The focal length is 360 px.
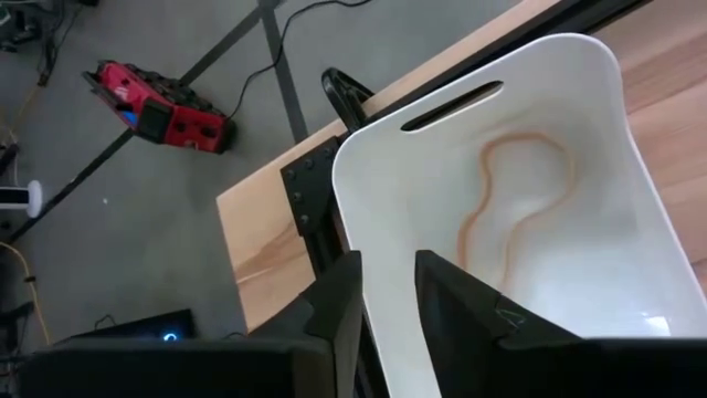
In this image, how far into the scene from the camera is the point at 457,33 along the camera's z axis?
1.098 meters

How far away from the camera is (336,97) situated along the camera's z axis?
25.1cm

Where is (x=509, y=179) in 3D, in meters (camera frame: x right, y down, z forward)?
(0.091, -0.013, 0.213)

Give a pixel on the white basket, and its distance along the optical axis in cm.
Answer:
(420, 166), 21.3 cm

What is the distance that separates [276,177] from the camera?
1.084 feet

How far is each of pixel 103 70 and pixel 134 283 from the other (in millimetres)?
1178

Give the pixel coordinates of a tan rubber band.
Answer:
(510, 194)

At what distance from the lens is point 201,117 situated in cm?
145.8

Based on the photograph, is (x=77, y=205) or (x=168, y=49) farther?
(x=77, y=205)

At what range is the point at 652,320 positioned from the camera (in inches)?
7.24

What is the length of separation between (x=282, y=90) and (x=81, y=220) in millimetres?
1921

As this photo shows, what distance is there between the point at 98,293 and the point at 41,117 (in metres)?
1.650

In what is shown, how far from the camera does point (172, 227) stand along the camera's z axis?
184.2cm

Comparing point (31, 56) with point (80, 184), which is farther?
point (31, 56)

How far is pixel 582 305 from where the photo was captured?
201mm

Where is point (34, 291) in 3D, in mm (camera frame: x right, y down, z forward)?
(-2569, 710, 2825)

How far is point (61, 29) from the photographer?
2695 mm

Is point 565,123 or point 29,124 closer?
point 565,123

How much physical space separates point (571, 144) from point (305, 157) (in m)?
0.181
